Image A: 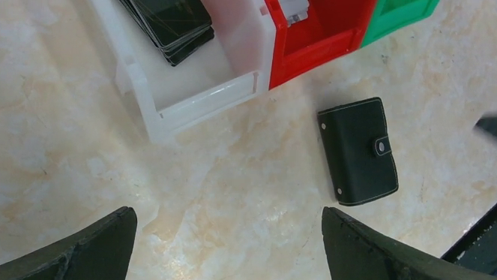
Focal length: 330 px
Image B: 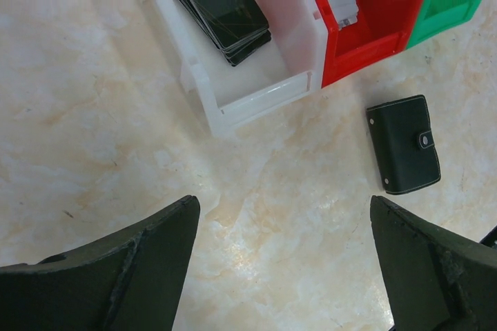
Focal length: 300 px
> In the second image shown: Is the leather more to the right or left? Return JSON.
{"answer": "right"}
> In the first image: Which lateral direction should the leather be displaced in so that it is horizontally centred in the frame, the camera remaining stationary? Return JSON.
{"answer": "left"}
